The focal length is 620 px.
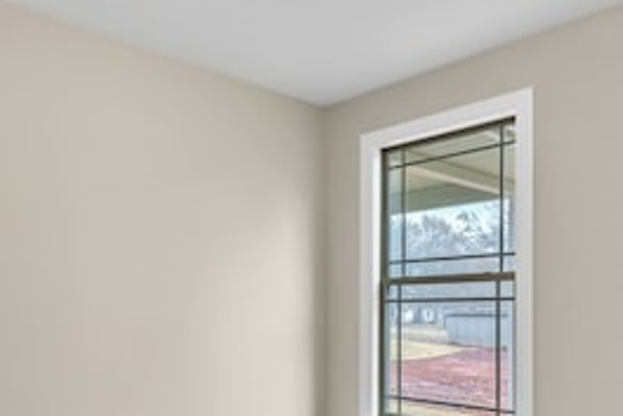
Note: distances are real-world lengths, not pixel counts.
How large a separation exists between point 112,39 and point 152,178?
2.32 feet

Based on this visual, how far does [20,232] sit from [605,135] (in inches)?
107

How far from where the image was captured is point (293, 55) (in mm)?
3606

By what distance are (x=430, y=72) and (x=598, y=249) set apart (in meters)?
1.35

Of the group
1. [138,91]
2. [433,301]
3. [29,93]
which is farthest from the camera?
[433,301]

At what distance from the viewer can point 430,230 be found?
3951 mm

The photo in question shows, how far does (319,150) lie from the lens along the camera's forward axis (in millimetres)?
4410

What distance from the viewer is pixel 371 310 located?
4.03 m

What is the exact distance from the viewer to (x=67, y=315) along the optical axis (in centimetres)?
274

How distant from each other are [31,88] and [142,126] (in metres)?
0.63

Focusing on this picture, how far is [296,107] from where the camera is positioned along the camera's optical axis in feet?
14.0

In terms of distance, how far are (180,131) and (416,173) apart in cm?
148

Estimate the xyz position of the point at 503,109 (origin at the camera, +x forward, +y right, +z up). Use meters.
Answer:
(3.62, 0.93, 0.46)

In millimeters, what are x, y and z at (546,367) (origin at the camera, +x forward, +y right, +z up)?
(3286, 1115, -813)

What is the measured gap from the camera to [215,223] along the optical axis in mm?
3586

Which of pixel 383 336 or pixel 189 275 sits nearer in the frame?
pixel 189 275

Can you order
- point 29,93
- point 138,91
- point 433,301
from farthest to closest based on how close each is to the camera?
point 433,301 > point 138,91 > point 29,93

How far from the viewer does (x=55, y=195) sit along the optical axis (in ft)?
9.13

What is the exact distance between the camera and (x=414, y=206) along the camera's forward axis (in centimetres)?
406

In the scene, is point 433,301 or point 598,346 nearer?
point 598,346

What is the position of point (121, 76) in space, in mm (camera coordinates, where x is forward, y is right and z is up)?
(3187, -986, 653)

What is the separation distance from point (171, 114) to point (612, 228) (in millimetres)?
2204

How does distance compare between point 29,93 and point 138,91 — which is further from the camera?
point 138,91
